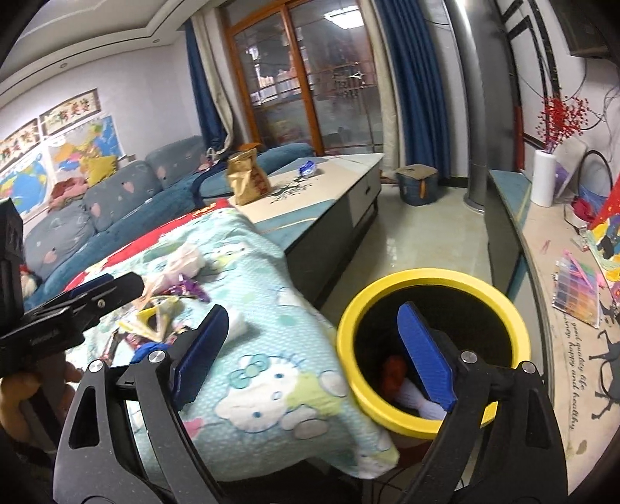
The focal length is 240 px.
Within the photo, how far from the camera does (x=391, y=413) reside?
18.3 centimetres

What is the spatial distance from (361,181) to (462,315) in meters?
1.015

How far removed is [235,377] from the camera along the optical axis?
210 millimetres

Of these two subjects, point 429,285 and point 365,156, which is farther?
point 365,156

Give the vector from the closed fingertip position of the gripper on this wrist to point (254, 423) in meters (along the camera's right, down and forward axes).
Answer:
(-0.052, 0.123, 0.040)

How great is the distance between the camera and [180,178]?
8.440 ft

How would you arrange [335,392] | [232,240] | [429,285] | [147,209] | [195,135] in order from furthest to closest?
[195,135] → [147,209] → [232,240] → [429,285] → [335,392]

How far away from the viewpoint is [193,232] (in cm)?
54.2

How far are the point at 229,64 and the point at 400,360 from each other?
3144 millimetres

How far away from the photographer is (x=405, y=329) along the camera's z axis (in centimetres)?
10.6

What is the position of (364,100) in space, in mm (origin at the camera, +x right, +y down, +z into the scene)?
(534, -1425, 1968)

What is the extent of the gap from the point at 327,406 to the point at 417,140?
196.1 cm

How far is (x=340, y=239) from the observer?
1.085m

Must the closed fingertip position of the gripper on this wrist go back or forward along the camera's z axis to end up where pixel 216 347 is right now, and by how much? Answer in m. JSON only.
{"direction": "back", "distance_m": 0.031}

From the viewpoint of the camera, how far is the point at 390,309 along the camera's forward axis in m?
0.365

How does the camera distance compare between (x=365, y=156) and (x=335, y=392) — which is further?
(x=365, y=156)

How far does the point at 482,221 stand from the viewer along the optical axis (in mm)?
1272

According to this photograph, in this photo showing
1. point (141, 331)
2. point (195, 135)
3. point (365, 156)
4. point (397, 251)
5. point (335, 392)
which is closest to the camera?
point (335, 392)

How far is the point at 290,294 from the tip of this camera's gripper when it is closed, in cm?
20.5

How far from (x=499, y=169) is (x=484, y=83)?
60.2cm

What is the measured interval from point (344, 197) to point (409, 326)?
0.966 meters

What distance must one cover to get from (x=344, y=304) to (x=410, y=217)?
859 mm

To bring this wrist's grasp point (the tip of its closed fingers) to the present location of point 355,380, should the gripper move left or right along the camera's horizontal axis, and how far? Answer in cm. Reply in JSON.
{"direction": "right", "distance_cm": 4.8}

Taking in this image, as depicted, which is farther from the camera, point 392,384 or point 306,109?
point 306,109

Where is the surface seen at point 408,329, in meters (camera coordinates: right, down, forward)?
(0.047, 0.039, 0.103)

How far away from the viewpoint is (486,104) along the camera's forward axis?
98.2cm

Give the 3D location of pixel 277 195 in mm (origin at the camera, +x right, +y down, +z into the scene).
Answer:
(-159, -253, 1143)
